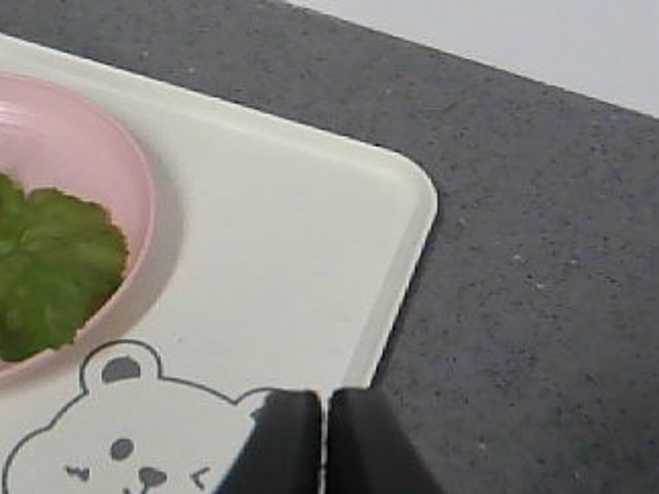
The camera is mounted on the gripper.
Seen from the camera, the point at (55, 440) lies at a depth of 421 mm.
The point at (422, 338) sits 478 mm from the camera.
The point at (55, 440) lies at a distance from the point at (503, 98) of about 327 mm.
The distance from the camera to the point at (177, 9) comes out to 624 mm.
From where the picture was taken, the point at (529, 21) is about 581 mm away.
